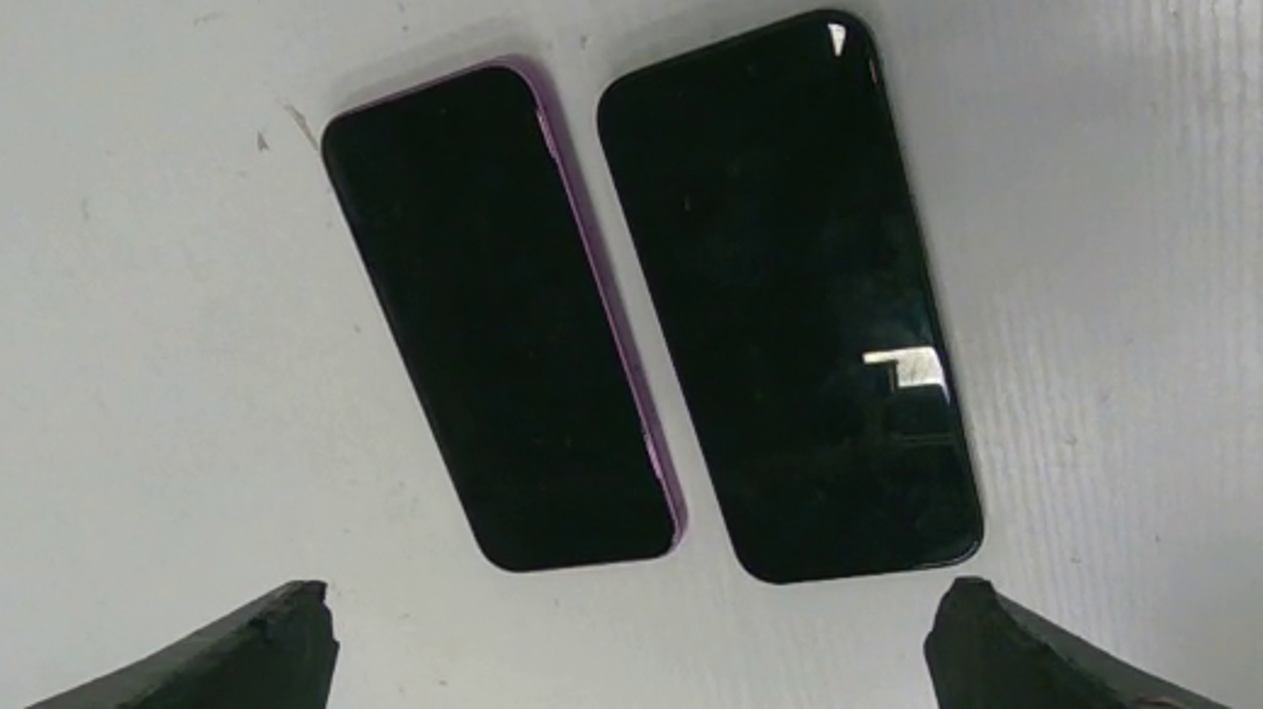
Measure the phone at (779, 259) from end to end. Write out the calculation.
Real size ≈ 14.6 cm
Endpoints: (725, 41), (858, 574)
Size in the image = √((858 − 725)² + (574 − 41)²) = 549 px
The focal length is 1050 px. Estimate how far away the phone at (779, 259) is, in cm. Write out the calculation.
Distance from the camera = focal length × real size ÷ size in the image = 1050 × 14.6 ÷ 549 = 27.9 cm
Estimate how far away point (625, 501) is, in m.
0.314
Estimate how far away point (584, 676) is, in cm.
35.7
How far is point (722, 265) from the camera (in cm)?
27.3
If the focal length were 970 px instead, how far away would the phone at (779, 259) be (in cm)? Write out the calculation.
Distance from the camera = focal length × real size ÷ size in the image = 970 × 14.6 ÷ 549 = 25.8 cm
